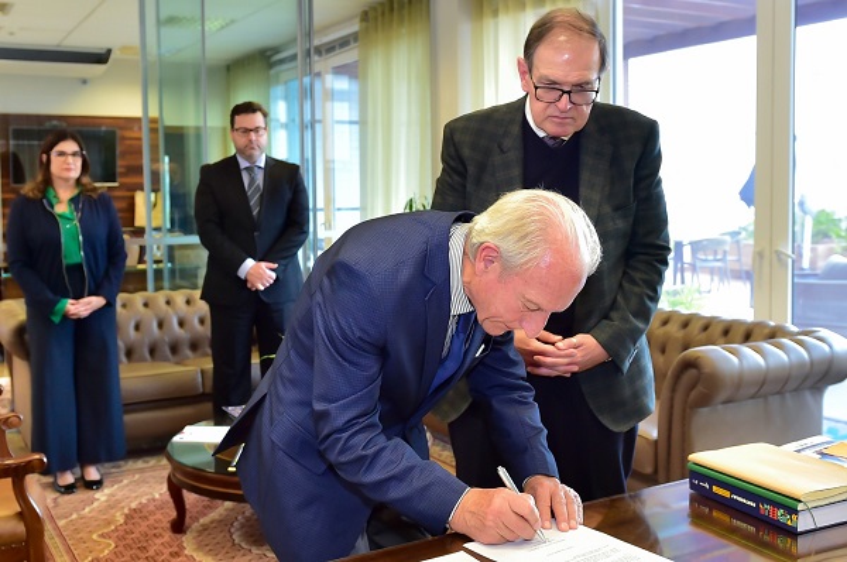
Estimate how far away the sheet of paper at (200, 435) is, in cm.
392.2
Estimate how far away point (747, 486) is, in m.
1.687
